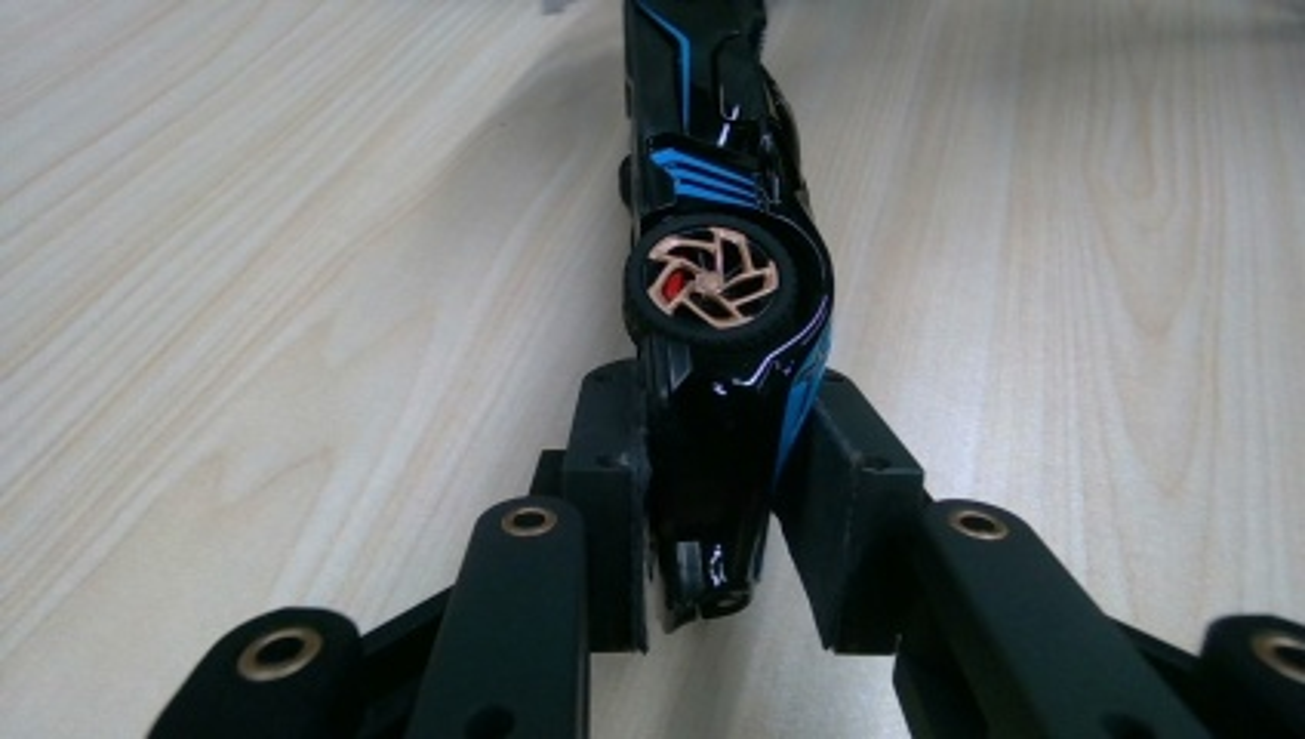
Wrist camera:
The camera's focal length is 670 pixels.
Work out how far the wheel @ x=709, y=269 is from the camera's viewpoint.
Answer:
It's roughly 9cm from the lens.
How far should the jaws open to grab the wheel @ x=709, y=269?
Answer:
2cm wide.
